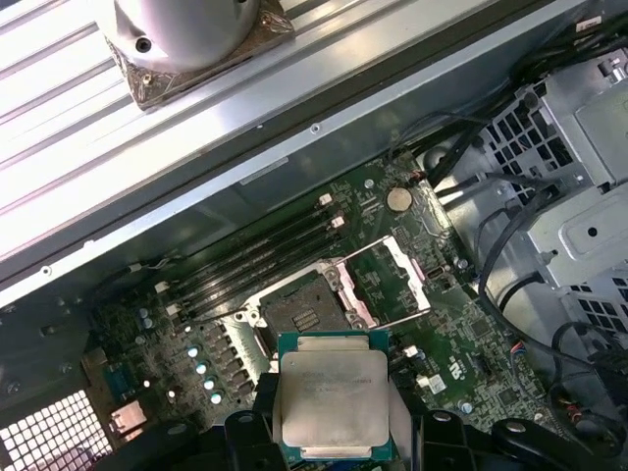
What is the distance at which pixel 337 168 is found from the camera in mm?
301

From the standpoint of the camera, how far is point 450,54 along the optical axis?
0.583ft

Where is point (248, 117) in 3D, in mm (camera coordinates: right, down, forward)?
(-57, -111, 351)

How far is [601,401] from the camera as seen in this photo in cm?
29.6

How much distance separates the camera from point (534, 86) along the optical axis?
0.250 meters

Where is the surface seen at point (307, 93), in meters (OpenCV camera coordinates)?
(-0.004, -0.131, 0.349)

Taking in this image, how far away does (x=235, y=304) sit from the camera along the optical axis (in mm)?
318

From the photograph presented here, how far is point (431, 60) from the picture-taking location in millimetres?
178

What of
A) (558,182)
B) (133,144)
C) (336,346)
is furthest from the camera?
(133,144)

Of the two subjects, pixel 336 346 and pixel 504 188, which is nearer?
pixel 336 346

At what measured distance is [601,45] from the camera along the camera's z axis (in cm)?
23.2

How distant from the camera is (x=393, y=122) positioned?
23.8 centimetres

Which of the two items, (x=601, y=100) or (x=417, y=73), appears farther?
(x=601, y=100)

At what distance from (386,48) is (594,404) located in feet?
1.118

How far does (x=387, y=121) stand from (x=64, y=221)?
298mm

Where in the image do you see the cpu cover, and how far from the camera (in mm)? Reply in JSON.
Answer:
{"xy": [392, 283], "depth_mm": 318}

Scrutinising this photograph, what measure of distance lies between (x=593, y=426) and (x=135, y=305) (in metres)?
0.377

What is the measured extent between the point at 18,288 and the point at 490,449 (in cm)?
19.7
